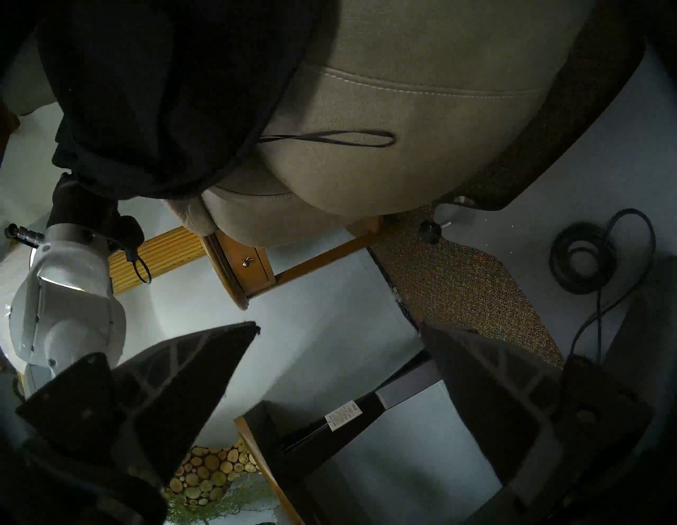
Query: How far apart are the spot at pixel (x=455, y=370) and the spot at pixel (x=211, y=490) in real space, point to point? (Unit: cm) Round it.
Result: 97 cm
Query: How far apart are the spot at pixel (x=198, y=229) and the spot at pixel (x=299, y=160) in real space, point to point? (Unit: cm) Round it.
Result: 27 cm
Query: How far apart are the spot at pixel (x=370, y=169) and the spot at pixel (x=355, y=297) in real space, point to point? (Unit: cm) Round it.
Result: 100 cm
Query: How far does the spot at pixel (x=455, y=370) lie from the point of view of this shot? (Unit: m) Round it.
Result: 0.09 m
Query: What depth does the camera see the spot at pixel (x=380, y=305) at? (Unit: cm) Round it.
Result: 119 cm
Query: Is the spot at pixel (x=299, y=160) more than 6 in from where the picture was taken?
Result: yes
